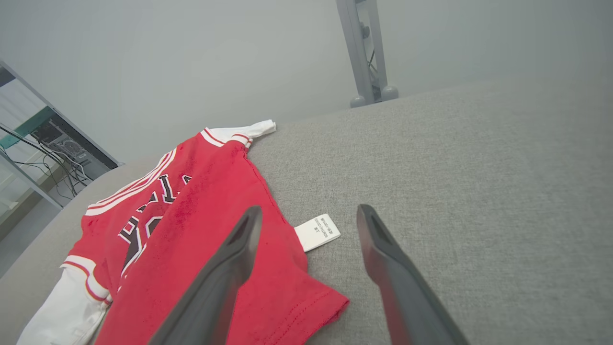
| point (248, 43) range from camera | 52.8 centimeters |
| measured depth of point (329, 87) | 57.5 centimeters |
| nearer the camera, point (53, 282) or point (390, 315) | point (390, 315) |
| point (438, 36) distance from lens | 45.9 centimeters |
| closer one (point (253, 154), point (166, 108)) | point (253, 154) |
